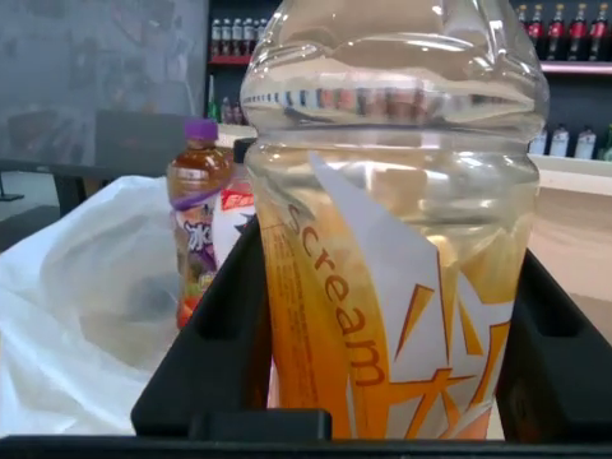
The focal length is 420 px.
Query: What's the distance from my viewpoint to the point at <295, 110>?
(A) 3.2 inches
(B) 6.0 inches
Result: A
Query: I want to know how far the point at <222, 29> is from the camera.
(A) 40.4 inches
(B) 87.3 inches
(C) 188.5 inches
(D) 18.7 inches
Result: B
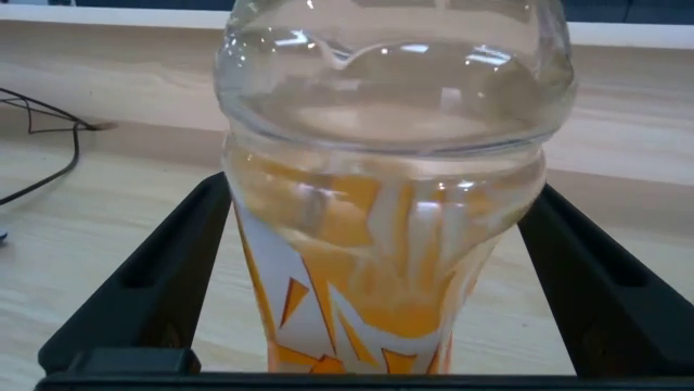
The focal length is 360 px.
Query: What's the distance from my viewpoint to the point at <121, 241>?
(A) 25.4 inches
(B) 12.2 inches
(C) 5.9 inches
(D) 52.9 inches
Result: B
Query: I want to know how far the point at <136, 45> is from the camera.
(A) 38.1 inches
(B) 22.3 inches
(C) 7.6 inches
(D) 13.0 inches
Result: B
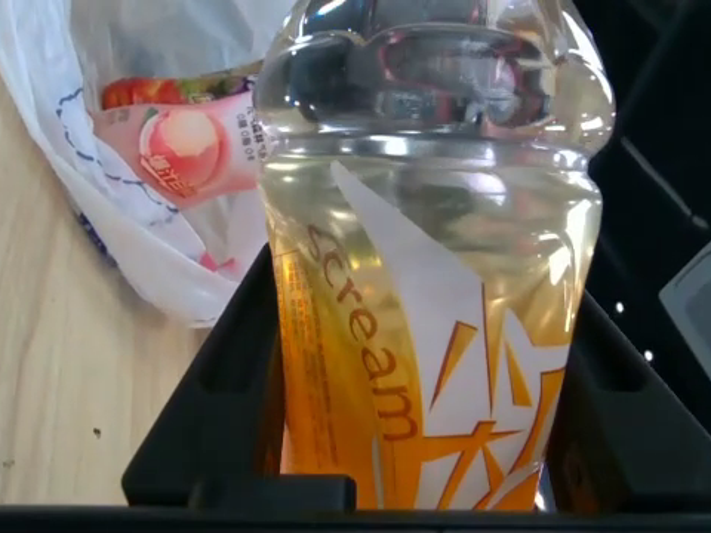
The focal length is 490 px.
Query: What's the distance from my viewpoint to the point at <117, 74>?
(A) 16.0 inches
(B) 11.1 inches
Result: A
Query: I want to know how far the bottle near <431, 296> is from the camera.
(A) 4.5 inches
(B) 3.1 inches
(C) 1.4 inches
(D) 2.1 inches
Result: B
